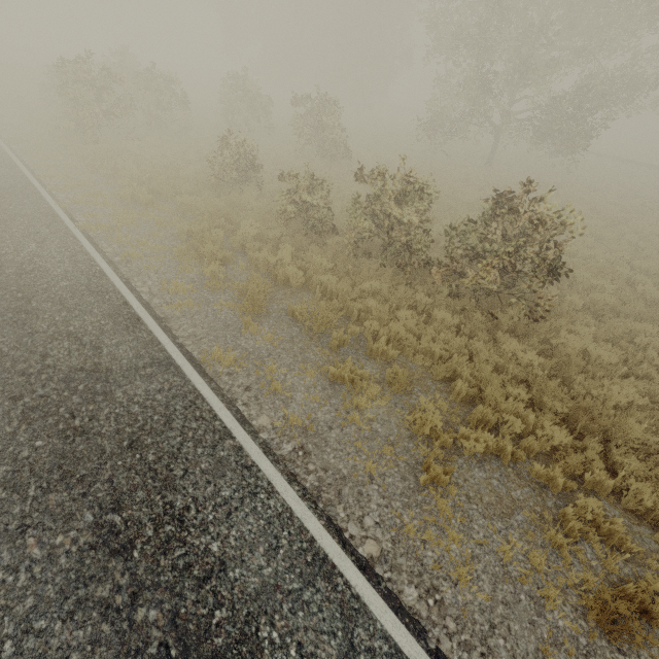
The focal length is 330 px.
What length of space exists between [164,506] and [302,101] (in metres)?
19.3

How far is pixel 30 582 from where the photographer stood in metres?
3.28

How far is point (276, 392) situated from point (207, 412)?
3.92 feet

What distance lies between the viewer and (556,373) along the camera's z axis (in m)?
7.33

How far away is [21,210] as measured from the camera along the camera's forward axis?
9.65 metres

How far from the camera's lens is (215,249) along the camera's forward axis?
27.8 ft

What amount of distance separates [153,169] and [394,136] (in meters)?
21.4

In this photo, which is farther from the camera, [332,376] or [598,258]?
[598,258]

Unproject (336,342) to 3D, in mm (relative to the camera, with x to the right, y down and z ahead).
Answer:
(136, 262, 6699)

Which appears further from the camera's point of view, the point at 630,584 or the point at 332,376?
the point at 332,376

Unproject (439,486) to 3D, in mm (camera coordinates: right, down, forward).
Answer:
(1594, 2282, 4789)

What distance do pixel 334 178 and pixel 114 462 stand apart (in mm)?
16089

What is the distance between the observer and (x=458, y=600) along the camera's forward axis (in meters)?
3.80

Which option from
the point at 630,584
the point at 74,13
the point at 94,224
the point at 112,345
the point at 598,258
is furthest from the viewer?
the point at 74,13

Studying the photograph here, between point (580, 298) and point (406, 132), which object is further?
point (406, 132)

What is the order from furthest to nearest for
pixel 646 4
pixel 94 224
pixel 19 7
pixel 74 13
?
pixel 74 13 > pixel 19 7 > pixel 646 4 > pixel 94 224

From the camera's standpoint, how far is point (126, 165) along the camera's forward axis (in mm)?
13273

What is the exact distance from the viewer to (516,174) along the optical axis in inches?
874

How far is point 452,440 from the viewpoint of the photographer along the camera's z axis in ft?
17.1

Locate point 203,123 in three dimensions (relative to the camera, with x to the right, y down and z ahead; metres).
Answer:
(-8.78, -14.37, 22.94)

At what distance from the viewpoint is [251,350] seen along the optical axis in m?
6.57

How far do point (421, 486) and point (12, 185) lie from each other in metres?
15.2
